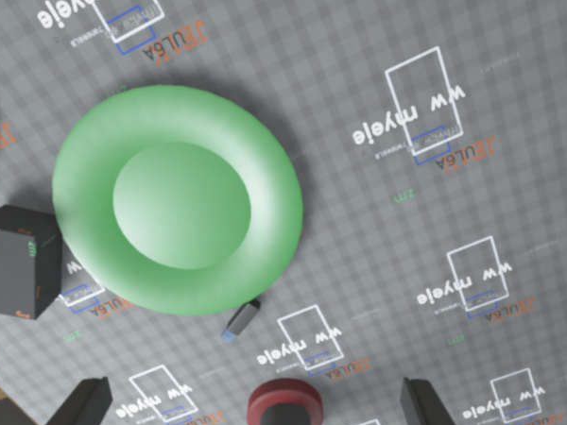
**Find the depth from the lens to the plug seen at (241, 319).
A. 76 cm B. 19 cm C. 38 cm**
C.

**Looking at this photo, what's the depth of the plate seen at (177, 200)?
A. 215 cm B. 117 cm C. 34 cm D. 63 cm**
C.

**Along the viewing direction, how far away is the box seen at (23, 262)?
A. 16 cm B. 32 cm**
B.

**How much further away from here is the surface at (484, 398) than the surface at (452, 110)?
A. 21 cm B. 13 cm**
B.

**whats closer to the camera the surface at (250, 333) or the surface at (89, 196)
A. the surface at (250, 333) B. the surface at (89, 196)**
B.

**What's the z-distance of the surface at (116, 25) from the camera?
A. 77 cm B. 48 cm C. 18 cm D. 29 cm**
D.

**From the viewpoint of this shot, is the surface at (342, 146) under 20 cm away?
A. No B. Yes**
A.

